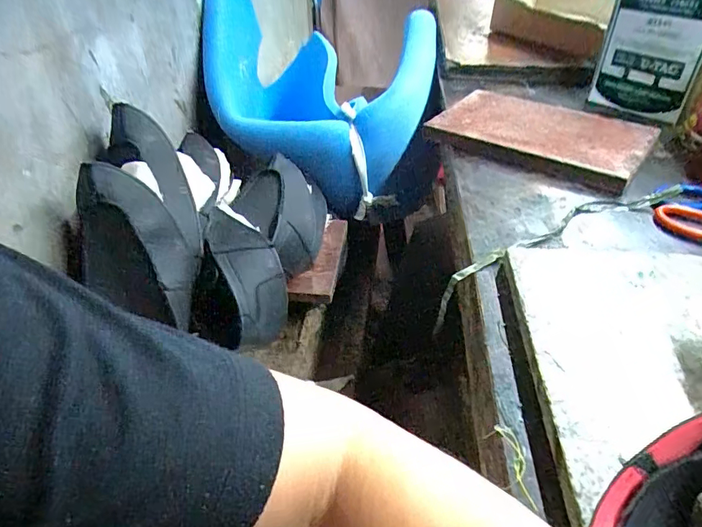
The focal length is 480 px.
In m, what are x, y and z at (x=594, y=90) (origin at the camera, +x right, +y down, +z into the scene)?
(0.398, -0.282, 0.790)

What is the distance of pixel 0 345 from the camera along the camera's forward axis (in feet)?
0.47

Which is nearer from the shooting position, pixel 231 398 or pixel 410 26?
pixel 231 398

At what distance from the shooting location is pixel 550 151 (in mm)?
615

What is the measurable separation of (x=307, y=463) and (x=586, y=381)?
0.25m

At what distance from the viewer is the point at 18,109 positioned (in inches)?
21.15

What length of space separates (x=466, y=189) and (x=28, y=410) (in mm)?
524

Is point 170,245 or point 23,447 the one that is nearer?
point 23,447

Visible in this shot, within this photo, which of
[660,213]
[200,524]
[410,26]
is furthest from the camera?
[410,26]

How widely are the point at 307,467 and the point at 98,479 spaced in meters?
0.07

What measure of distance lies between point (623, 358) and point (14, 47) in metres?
0.67

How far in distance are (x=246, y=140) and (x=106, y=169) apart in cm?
35.8

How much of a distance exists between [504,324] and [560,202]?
22.1cm

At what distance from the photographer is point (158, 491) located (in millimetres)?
158

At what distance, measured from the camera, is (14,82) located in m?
0.53

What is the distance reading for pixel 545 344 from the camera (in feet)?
1.24

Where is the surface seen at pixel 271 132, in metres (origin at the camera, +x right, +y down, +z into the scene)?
(-0.142, -0.232, 0.859)

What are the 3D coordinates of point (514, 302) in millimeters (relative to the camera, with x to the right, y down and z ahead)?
(145, 35, 431)

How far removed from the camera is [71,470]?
0.483 feet

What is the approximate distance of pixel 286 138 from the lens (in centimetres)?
83.0

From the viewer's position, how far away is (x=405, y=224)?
961 millimetres

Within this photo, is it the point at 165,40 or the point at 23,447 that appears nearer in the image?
the point at 23,447

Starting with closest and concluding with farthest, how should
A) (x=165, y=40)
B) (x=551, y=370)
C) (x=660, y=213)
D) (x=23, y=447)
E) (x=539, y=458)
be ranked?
(x=23, y=447) < (x=539, y=458) < (x=551, y=370) < (x=660, y=213) < (x=165, y=40)
